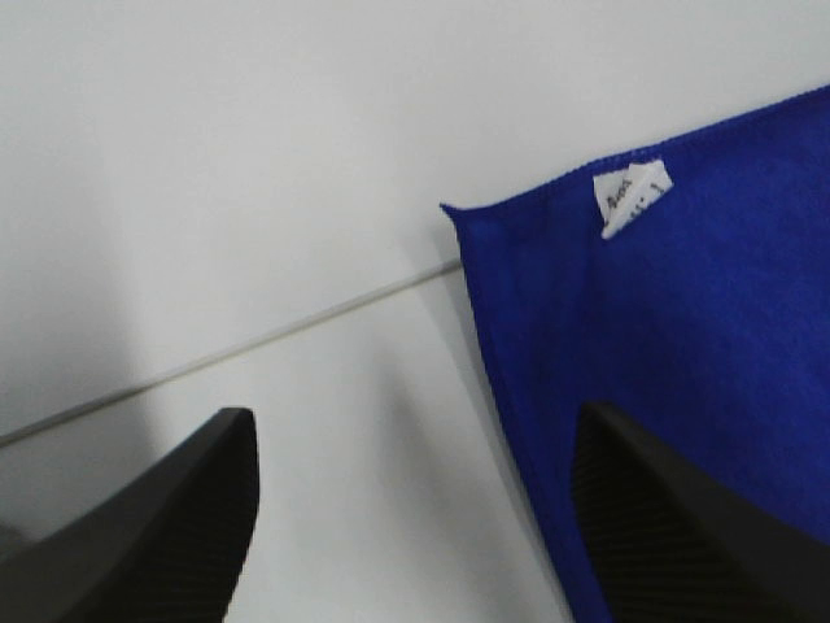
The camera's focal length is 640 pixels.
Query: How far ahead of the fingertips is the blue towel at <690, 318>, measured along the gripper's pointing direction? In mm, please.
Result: 89 millimeters
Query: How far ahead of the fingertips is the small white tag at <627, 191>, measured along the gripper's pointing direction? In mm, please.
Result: 110 millimeters
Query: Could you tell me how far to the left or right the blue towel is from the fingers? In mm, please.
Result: right by 92 millimeters
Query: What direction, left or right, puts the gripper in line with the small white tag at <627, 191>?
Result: right
